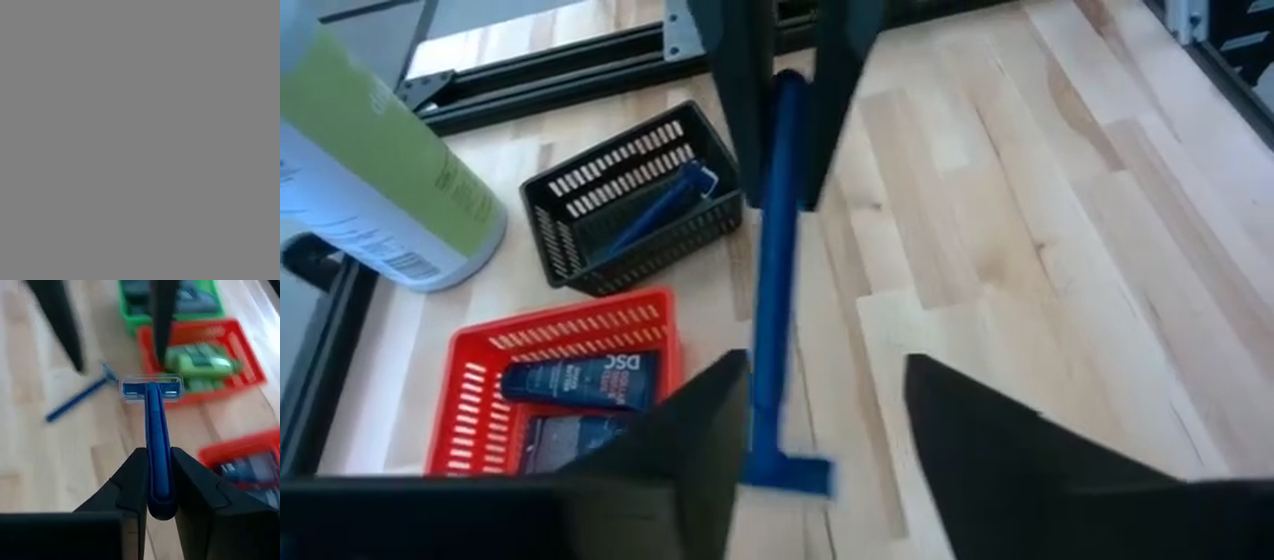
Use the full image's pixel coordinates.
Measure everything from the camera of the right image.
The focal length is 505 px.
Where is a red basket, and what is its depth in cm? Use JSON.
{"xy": [561, 408], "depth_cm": 34.8}
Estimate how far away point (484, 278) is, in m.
0.423
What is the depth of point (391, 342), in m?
0.406
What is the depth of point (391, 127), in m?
0.334
